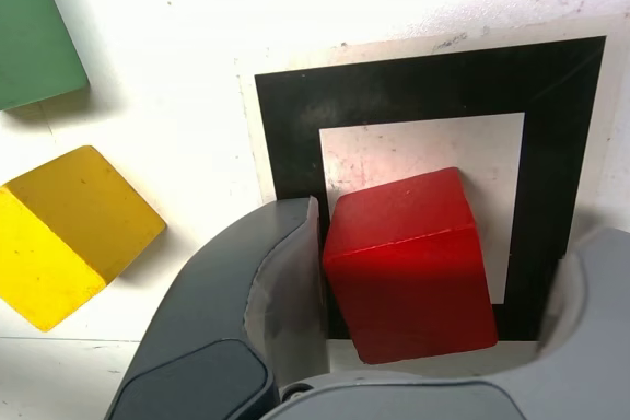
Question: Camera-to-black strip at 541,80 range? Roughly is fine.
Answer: 0.12 m

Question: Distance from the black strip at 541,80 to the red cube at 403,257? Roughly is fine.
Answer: 0.07 m

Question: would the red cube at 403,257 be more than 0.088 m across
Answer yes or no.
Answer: no

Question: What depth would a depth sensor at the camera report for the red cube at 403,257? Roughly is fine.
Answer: 0.11 m

